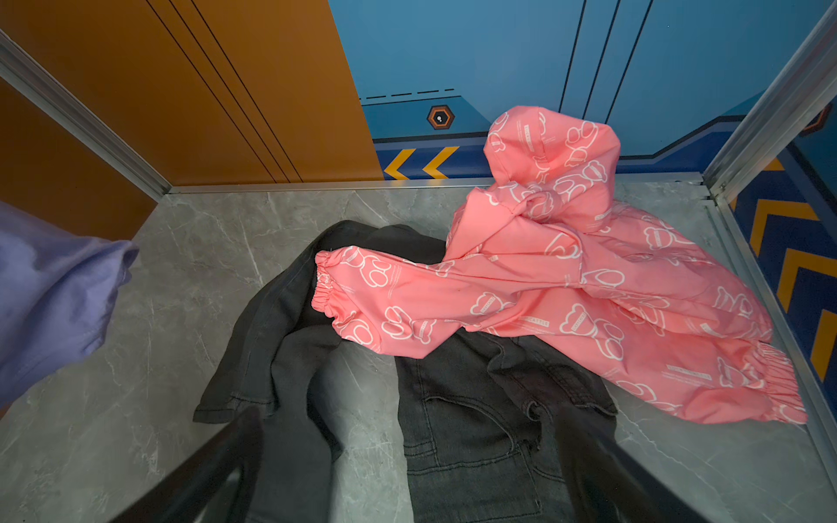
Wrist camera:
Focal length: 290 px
How far does the arm still need to advance before the fingertips are even with the pink jacket, in centimetres?
Answer:
17.7 centimetres
How much lateral travel brings the tool tip in line with the pink jacket, in centimetres?
Answer:
Right: 14.7 centimetres
